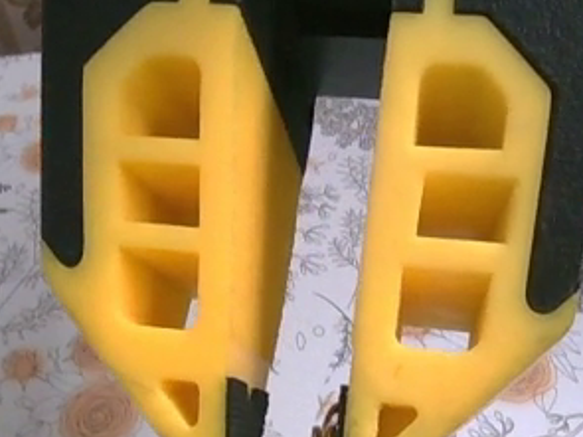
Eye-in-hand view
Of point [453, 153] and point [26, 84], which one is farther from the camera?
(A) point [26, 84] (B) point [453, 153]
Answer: (A)
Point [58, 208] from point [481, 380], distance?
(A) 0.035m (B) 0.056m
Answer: (B)
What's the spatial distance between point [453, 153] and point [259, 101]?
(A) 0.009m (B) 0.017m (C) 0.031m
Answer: (C)
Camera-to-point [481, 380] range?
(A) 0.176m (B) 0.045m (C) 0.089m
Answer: (C)
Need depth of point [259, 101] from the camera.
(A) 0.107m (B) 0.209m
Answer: (A)
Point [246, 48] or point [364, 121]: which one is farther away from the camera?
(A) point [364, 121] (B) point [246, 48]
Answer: (A)
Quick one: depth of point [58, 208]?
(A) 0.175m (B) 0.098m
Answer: (B)
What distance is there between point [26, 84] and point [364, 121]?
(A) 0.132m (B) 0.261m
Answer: (B)
